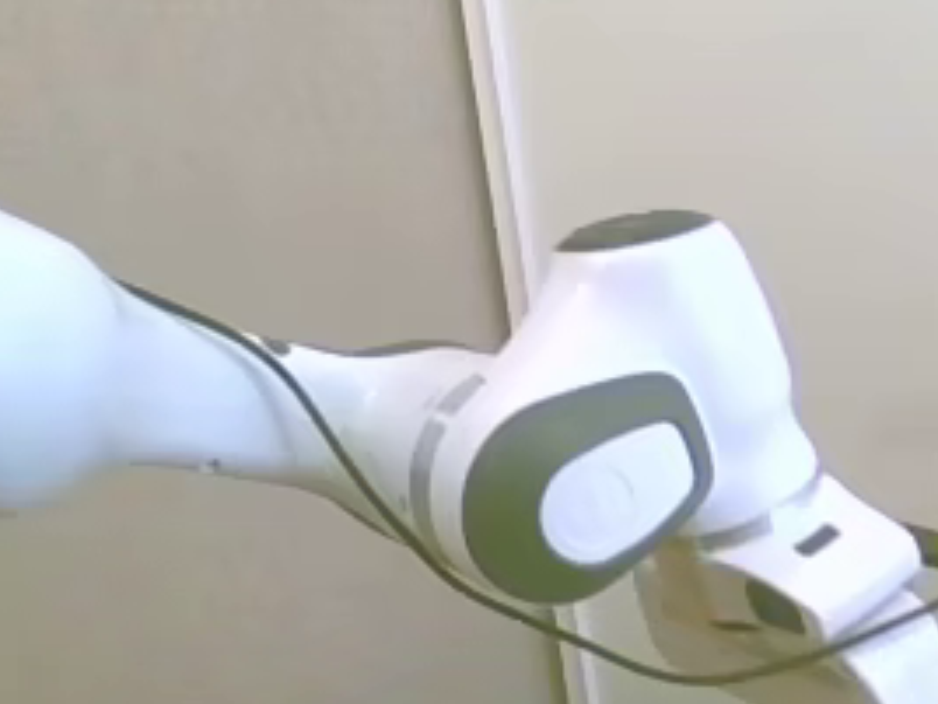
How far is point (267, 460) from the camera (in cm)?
59.6
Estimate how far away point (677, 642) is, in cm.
73.8
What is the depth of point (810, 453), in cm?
62.4
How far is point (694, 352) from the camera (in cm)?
56.9
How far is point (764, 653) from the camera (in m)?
0.666
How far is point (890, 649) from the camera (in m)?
0.592
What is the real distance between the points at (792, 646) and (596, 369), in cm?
17.3
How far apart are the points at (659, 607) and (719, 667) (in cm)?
4.6
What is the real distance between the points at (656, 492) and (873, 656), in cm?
12.0
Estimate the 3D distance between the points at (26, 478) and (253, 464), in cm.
15.7
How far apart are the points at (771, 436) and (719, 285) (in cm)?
7.1
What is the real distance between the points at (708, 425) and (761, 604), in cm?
8.4
